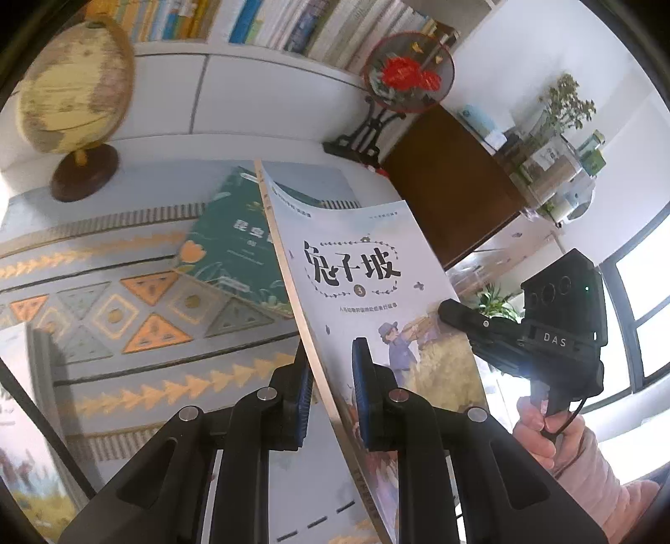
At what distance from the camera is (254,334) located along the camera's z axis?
0.283 metres

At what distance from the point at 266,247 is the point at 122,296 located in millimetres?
204

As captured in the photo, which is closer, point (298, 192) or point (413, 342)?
point (413, 342)

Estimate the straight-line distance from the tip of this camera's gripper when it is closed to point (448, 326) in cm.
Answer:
10.4

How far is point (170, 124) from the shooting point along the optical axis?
1.150 ft

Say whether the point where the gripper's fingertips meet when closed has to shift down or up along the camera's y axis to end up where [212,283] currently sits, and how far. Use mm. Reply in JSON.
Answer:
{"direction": "up", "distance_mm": 30}

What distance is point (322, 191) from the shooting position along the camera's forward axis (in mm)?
465

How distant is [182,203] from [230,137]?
212 mm

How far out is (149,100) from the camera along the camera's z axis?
281 mm

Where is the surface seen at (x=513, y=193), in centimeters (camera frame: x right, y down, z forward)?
(35.4, -16.7, 39.1)

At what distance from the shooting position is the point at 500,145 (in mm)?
547

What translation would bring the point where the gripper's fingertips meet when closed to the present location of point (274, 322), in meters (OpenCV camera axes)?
(-0.068, 0.018, 0.171)

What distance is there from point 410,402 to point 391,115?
0.600 metres

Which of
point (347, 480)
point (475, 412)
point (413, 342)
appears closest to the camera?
point (475, 412)

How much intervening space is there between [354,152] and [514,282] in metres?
1.468

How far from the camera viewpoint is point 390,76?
39.6 cm

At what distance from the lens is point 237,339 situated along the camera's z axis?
270 mm

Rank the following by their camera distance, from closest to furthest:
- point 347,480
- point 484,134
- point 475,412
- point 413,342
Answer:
1. point 475,412
2. point 413,342
3. point 347,480
4. point 484,134

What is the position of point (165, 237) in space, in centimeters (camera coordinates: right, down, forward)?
(-21.7, -5.5, 28.2)

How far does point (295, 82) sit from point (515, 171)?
2.753 ft

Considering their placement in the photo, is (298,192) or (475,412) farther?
(298,192)

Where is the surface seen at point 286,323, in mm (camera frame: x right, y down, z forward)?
(-55, 54, 309)

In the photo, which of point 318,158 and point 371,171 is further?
point 371,171

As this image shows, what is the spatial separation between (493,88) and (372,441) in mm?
862

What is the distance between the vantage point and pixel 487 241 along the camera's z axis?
0.477 metres

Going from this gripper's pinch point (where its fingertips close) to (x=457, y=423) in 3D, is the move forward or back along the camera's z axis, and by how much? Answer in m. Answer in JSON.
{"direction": "back", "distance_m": 0.065}

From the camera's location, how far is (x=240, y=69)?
1.051ft
